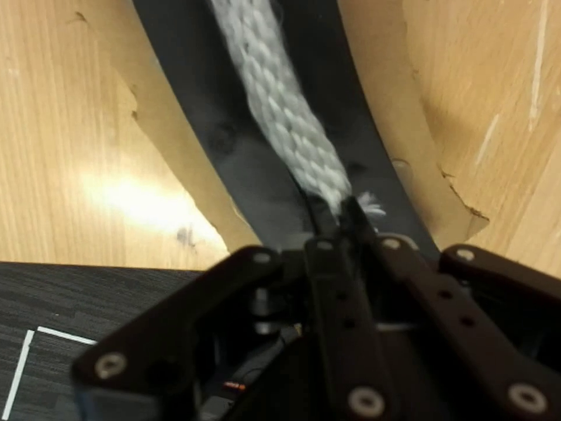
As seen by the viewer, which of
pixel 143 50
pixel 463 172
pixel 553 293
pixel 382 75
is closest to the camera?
pixel 553 293

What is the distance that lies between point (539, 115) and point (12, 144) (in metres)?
0.301

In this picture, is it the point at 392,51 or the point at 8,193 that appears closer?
the point at 392,51

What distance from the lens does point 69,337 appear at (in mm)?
1361

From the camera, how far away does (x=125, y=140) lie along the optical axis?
23.5 cm

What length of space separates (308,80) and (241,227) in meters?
0.080

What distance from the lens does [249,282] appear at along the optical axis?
113 millimetres

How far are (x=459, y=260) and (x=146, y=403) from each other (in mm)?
90

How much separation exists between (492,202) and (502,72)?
0.083m

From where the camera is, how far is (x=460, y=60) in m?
0.236

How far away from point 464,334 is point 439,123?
18.9 cm

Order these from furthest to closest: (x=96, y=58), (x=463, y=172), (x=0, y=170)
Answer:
(x=463, y=172) → (x=0, y=170) → (x=96, y=58)

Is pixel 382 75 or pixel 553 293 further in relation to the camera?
pixel 382 75

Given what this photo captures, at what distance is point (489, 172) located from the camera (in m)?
0.271

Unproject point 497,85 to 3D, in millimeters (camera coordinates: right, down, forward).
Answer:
(122, -71, 245)

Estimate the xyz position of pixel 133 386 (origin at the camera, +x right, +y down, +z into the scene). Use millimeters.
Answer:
(-27, 33, 79)

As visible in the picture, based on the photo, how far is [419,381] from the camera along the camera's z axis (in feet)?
0.279

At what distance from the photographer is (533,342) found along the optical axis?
0.117m

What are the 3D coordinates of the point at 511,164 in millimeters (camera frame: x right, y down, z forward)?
(143, -29, 270)

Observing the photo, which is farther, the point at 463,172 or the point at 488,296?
the point at 463,172

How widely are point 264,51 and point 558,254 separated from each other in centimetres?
27.6

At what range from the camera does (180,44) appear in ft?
0.478

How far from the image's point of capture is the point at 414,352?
9.3cm
